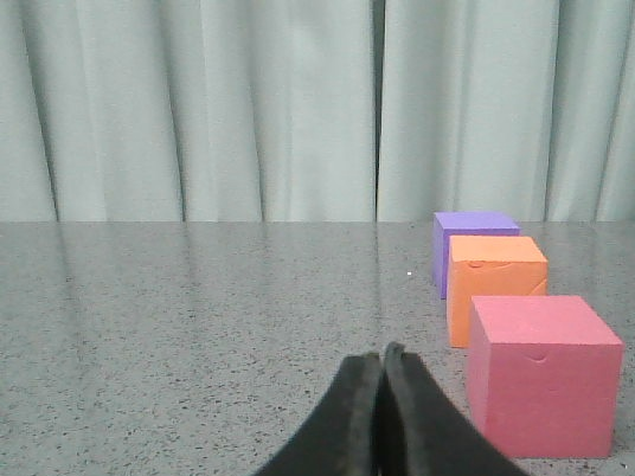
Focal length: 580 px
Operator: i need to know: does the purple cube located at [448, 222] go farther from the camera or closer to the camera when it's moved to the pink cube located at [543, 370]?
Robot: closer
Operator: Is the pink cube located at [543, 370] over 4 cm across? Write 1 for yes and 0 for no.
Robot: 1
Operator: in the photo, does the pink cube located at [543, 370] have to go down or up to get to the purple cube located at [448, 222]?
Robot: up
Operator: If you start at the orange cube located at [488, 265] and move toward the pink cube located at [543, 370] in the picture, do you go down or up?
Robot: down
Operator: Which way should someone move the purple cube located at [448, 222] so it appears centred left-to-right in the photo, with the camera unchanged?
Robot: left
